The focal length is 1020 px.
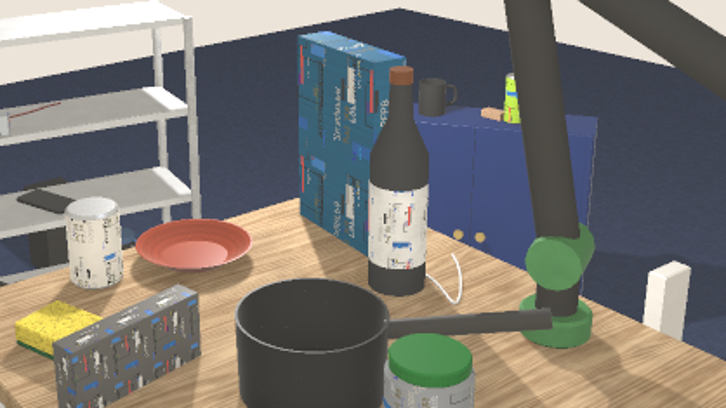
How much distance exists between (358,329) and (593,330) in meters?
0.301

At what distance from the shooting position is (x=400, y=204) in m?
1.327

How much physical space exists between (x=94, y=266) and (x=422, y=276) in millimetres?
441

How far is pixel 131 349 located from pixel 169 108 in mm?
1197

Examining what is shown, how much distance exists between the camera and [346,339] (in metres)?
1.227

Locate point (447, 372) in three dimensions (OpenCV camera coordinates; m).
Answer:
(0.077, 0.158, 0.993)

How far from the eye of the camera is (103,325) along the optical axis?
1112 millimetres

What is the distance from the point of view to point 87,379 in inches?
42.64

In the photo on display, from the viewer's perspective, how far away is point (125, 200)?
2288 mm

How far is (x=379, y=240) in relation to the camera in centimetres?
135.6

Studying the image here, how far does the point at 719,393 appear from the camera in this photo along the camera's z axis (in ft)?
3.925

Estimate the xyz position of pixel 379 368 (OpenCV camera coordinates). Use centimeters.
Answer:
(1.6, 17.6, 111.5)

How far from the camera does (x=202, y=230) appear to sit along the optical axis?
1526mm

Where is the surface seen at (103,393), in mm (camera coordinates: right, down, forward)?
(-285, 210, 1107)

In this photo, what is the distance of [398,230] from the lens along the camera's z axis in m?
1.341
